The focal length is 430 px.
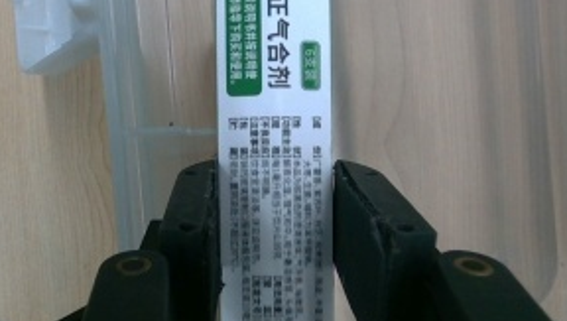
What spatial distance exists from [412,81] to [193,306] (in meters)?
0.166

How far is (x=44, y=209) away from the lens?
0.181 metres

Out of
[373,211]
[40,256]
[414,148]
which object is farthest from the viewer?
[414,148]

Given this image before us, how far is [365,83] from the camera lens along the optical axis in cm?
20.5

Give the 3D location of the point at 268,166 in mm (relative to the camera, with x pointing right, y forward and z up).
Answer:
(-3, 90, -1)

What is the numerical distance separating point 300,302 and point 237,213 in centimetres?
2.4

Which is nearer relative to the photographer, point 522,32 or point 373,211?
point 373,211

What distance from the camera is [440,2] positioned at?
212 mm

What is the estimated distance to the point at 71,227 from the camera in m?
0.183

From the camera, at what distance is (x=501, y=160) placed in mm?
215

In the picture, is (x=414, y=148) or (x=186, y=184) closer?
(x=186, y=184)

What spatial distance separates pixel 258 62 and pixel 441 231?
0.497ft

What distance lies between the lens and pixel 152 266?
67 mm

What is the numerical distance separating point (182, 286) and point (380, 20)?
6.76 inches

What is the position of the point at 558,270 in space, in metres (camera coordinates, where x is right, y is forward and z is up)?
(0.131, 0.218, -0.053)

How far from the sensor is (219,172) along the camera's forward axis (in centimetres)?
8.6

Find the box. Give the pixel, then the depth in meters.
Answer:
(274, 130), 0.095 meters

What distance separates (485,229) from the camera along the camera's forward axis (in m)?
0.213
